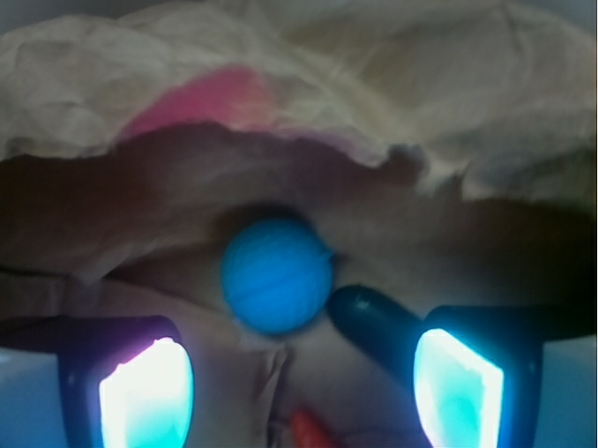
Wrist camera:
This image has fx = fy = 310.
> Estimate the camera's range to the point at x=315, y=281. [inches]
4.5 inches
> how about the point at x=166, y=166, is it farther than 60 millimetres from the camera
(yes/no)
Yes
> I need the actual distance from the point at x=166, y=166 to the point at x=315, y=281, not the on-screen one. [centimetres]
9.6 centimetres
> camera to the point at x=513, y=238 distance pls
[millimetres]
132 millimetres
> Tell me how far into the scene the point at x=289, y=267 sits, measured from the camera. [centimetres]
11.3 centimetres
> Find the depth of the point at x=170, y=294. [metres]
0.141 metres
